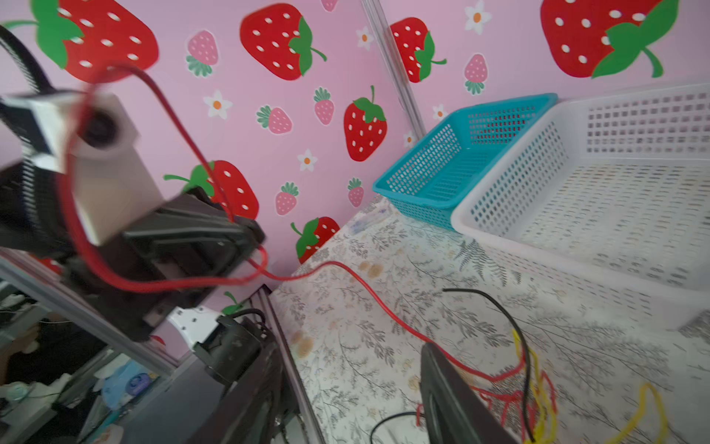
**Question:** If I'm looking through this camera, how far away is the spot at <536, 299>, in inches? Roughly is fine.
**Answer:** The camera is 13 inches from the spot at <536, 299>.

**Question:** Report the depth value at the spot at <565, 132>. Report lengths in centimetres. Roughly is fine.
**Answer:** I'd say 46 centimetres.

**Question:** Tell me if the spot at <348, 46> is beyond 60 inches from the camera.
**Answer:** no

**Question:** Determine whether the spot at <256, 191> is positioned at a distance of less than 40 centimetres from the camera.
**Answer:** no

